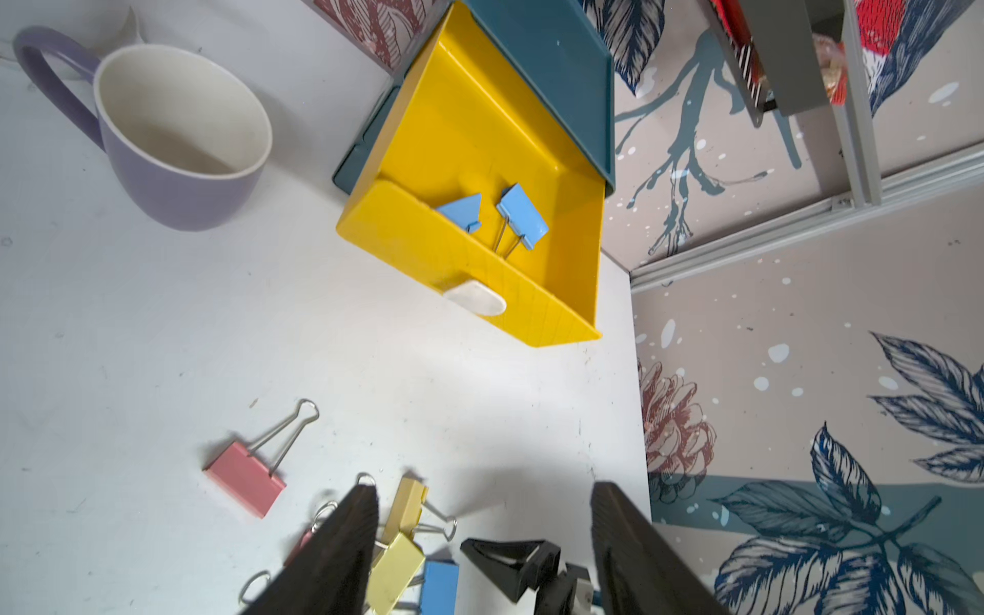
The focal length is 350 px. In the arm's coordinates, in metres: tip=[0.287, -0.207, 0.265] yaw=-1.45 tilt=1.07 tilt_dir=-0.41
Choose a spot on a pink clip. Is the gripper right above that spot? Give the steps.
Pink clip: at (237, 470)
Where the gripper would land: (265, 467)
Gap right in the image ~ -0.017 m
Gap up in the image ~ -0.001 m
Image right, in the arm's axes = (cos(yaw), sin(yaw)) = (cos(-1.45), sin(-1.45)) = (0.121, -0.993)
Image up, in the arm's axes = (-sin(yaw), cos(yaw)) = (0.993, 0.121)
Move = gap right * image right + gap up * image up = -0.017 * (0.121, -0.993) + (-0.001) * (0.993, 0.121) = (-0.003, 0.017) m
Goal = tip + move = (0.287, -0.207) + (-0.003, 0.017) = (0.284, -0.190) m
Distance to move = sqrt((-0.003)**2 + 0.017**2) = 0.017 m
Lined up (within 0.02 m)? 0.017 < 0.02, so yes
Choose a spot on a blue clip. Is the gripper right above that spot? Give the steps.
Blue clip: at (459, 210)
Where the gripper would land: (265, 467)
Gap right in the image ~ 0.055 m
Gap up in the image ~ 0.164 m
Image right, in the arm's axes = (cos(yaw), sin(yaw)) = (cos(-1.45), sin(-1.45)) = (0.121, -0.993)
Image up, in the arm's axes = (-sin(yaw), cos(yaw)) = (0.993, 0.121)
Move = gap right * image right + gap up * image up = 0.055 * (0.121, -0.993) + 0.164 * (0.993, 0.121) = (0.170, -0.035) m
Goal = tip + move = (0.287, -0.207) + (0.170, -0.035) = (0.457, -0.242) m
Distance to move = sqrt(0.170**2 + (-0.035)**2) = 0.174 m
Lined up (within 0.02 m)? 0.174 >= 0.02, so no
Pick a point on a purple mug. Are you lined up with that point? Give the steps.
Purple mug: at (179, 124)
Where the gripper would land: (265, 467)
Gap right in the image ~ -0.110 m
Gap up in the image ~ 0.218 m
Image right, in the arm's axes = (cos(yaw), sin(yaw)) = (cos(-1.45), sin(-1.45)) = (0.121, -0.993)
Image up, in the arm's axes = (-sin(yaw), cos(yaw)) = (0.993, 0.121)
Move = gap right * image right + gap up * image up = -0.110 * (0.121, -0.993) + 0.218 * (0.993, 0.121) = (0.203, 0.136) m
Goal = tip + move = (0.287, -0.207) + (0.203, 0.136) = (0.490, -0.071) m
Distance to move = sqrt(0.203**2 + 0.136**2) = 0.244 m
Lined up (within 0.02 m)? 0.244 >= 0.02, so no
